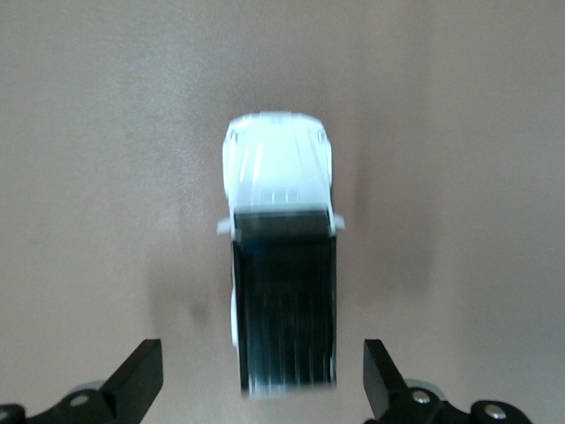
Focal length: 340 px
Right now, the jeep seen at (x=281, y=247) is 58 millimetres from the gripper tips.
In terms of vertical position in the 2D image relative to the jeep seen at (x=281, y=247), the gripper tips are further down.
